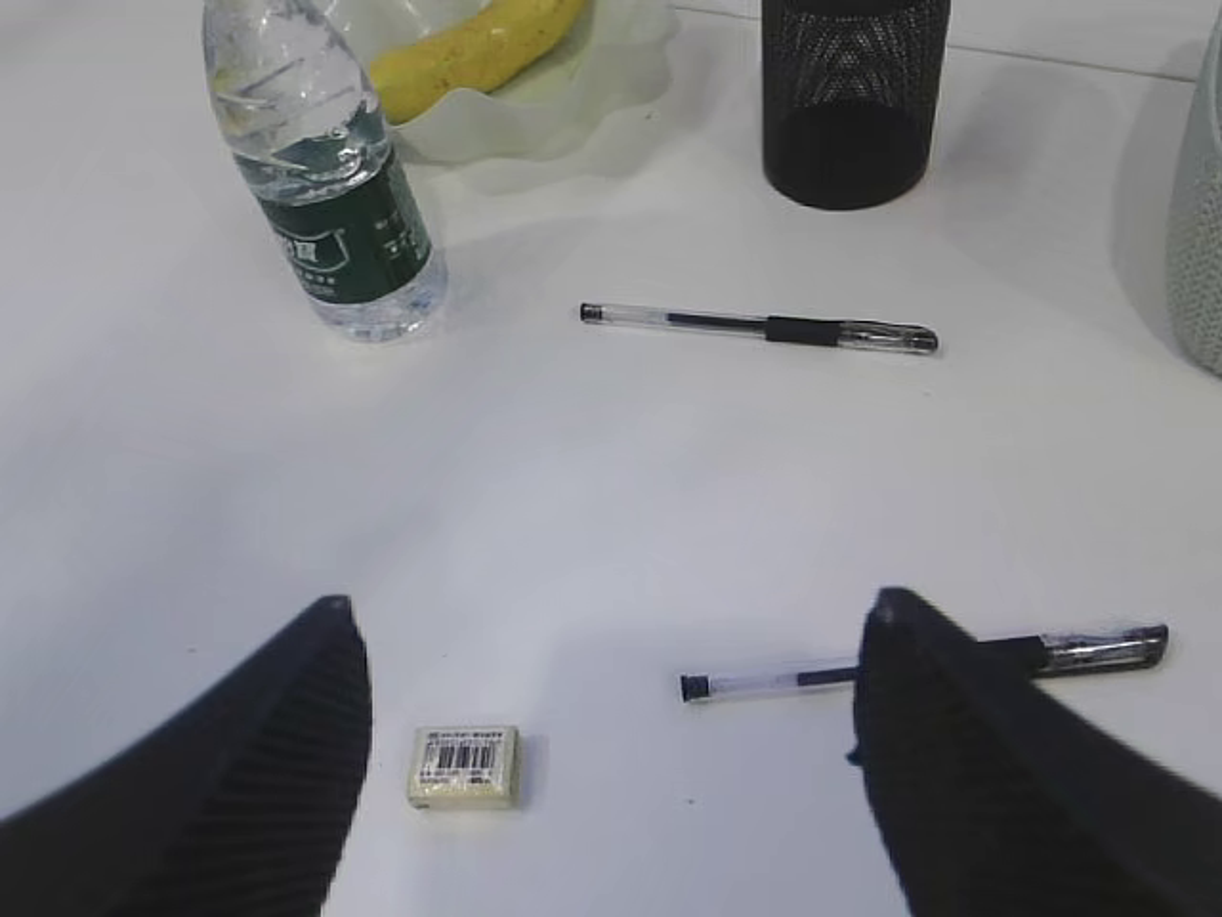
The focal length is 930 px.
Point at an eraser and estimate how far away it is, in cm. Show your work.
Pixel: (466, 763)
Edges: (409, 767), (522, 767)
Size in pixels = 522 − 409 = 113 px
Real size ≈ 3.4 cm
Distance from the camera = focal length × real size ÷ size in pixels = 930 × 3.4 ÷ 113 = 28.0 cm
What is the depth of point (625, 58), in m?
0.529
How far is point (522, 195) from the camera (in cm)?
48.6
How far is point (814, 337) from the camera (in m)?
0.389
